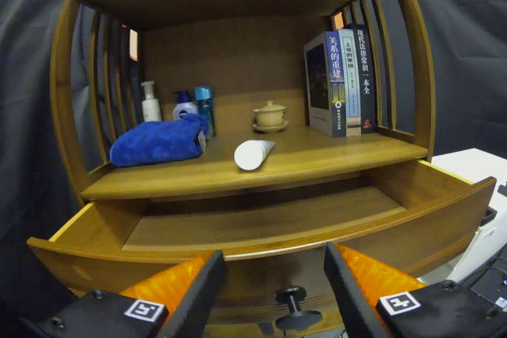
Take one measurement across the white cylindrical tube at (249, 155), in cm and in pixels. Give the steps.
True span ≈ 4.5 cm
Opposite edges: (233, 155), (268, 155)
Apparent span = 268 − 233 = 35 px
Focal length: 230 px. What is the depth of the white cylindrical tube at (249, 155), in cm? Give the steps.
Depth = focal length × true span / apparent span = 230 × 4.5 / 35 = 29.6 cm
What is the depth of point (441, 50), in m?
1.03
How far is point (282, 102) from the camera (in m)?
0.66
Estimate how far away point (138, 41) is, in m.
0.47
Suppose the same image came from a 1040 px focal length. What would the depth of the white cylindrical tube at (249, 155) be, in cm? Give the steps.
Depth = focal length × true span / apparent span = 1040 × 4.5 / 35 = 133.7 cm
